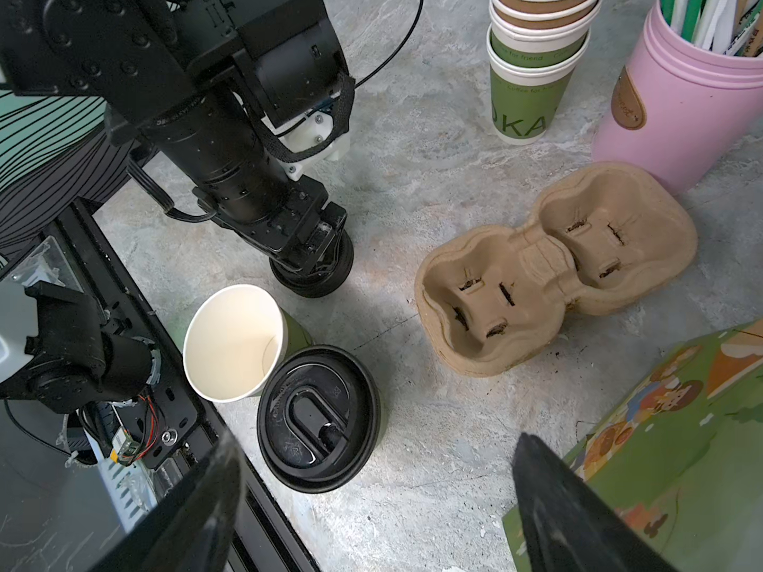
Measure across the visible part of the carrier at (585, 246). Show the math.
Physical span: about 21.5 cm
Endpoints: (427, 333), (674, 198)
Span in the image = sqrt((674 - 427)^2 + (333 - 198)^2) = 281 px
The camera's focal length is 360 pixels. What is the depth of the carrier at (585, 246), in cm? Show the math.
Depth = focal length * physical span / span in the image = 360 * 21.5 / 281 = 27.5 cm
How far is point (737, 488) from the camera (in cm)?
12.3
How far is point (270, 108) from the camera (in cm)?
22.0
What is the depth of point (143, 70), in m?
0.167
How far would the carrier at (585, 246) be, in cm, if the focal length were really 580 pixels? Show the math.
Depth = focal length * physical span / span in the image = 580 * 21.5 / 281 = 44.4 cm
